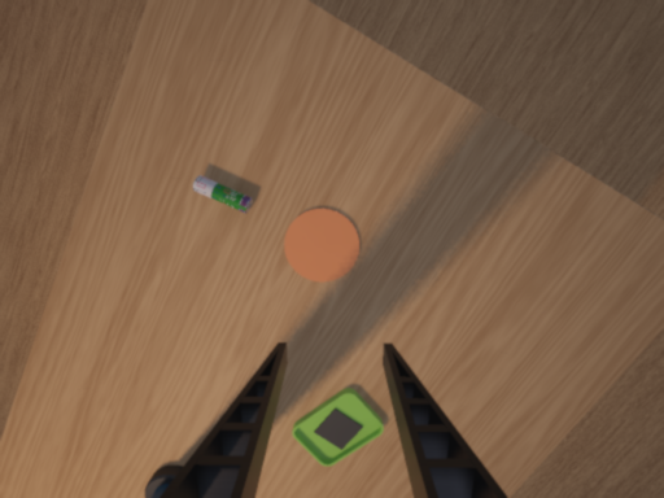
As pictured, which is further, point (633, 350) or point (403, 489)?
point (403, 489)

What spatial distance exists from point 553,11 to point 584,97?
29.5 centimetres

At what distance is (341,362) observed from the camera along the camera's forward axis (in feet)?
1.469

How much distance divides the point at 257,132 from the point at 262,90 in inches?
1.93

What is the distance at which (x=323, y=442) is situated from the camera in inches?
18.88

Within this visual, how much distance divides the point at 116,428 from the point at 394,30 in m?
1.249

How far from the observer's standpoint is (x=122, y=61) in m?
1.028

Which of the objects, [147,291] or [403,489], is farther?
[403,489]

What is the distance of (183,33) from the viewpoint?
0.349 metres

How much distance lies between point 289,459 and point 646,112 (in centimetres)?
149.6

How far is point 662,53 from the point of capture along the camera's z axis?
98.8cm

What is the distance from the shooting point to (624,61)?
995 mm

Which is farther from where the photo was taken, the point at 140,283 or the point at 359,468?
the point at 359,468

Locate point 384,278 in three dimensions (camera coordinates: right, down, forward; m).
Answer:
(0.072, 0.040, 0.415)

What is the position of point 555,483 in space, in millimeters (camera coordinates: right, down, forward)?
(1045, 1094, 1415)

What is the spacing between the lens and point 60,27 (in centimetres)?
100.7

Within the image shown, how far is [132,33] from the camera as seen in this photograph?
1.006 metres
